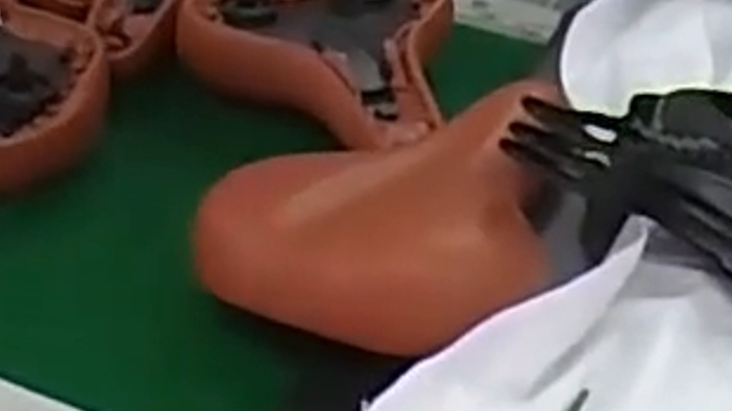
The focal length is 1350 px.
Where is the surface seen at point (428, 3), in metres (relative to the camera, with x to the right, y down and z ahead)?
(0.044, -0.141, 0.936)

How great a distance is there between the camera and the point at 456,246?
66.3 centimetres

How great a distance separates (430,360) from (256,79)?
1.063 feet

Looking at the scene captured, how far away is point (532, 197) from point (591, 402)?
0.14 metres

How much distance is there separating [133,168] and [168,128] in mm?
37

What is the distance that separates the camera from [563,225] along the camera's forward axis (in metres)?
0.78

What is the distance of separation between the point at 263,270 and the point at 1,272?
0.25 metres

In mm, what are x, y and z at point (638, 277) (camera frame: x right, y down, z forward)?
(147, 39, 723)

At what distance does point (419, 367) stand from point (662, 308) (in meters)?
0.15

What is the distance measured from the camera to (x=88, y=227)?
882mm

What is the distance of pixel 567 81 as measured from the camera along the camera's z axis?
2.970 feet

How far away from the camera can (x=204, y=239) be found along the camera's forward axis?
0.71 meters

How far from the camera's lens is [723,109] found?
79.7cm

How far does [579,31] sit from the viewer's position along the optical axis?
94.7 centimetres

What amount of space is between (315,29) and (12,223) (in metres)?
0.25

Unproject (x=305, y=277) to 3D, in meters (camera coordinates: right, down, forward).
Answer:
(-0.029, 0.035, 0.663)

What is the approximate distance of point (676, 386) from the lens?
65.9cm

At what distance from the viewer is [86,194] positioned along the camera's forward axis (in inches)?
35.03
